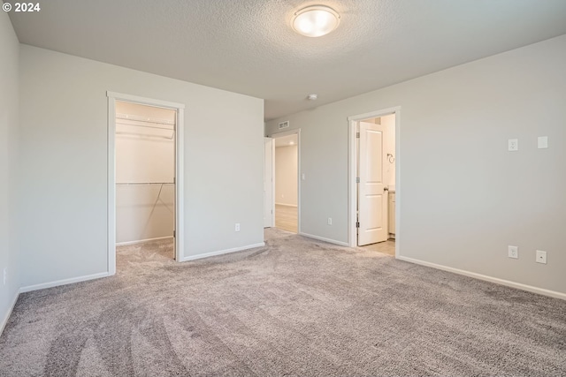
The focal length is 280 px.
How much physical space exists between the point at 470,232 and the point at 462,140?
1.05 m

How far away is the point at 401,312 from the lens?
90.1 inches

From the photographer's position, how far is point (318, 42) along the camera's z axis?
8.60 ft

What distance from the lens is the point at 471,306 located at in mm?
2385

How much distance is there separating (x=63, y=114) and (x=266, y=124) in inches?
156

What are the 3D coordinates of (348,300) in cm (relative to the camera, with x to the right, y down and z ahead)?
(59, 102, 251)

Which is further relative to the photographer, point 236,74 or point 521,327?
point 236,74

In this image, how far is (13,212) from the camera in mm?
2467

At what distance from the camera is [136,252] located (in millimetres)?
4113

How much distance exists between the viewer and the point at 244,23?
232 centimetres

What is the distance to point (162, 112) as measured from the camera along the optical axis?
195 inches

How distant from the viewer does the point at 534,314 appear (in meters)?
2.24

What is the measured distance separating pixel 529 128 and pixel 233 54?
3039mm

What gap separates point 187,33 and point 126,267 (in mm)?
2775

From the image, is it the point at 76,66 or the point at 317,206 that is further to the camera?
the point at 317,206

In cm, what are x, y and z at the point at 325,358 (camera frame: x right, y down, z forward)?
(26, 104, 169)

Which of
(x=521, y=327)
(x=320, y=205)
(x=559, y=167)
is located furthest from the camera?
(x=320, y=205)

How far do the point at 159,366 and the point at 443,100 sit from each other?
3.79 m

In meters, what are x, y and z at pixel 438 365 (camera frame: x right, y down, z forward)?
(0.91, 1.04, 1.62)

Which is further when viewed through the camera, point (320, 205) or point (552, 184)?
point (320, 205)

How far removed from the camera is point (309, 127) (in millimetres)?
5164

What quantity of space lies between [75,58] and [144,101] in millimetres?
751

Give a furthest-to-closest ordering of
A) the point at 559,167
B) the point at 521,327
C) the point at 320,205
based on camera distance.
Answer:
the point at 320,205 > the point at 559,167 > the point at 521,327
